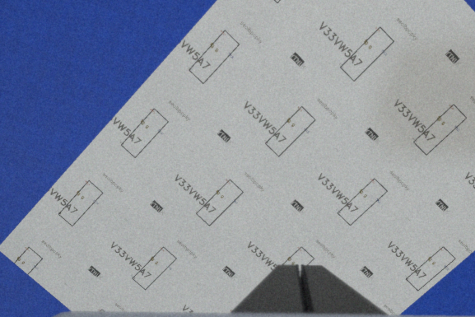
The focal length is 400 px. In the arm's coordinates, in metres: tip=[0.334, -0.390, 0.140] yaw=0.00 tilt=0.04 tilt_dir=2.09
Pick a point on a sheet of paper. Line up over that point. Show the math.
Sheet of paper: pixel (295, 148)
Going straight down, the gripper lands at: (289, 191)
Offset right in the picture ≈ 0.003 m
Offset up in the picture ≈ 0.026 m
Picture right, in the arm's axes = (cos(yaw), sin(yaw)) = (cos(0.00), sin(0.00)) = (1.000, 0.000)
Picture up, in the arm's axes = (-sin(yaw), cos(yaw)) = (0.000, 1.000)
Move = offset right × picture right + offset up × picture up = 0.003 × (1.000, 0.000) + 0.026 × (0.000, 1.000) = (0.003, 0.026) m
Goal = tip + move = (0.334, -0.390) + (0.003, 0.026) = (0.337, -0.364) m
Distance to move = √(0.003² + 0.026²) = 0.026 m
Lined up before moving (within 0.02 m)? 0.026 ≥ 0.02, so no
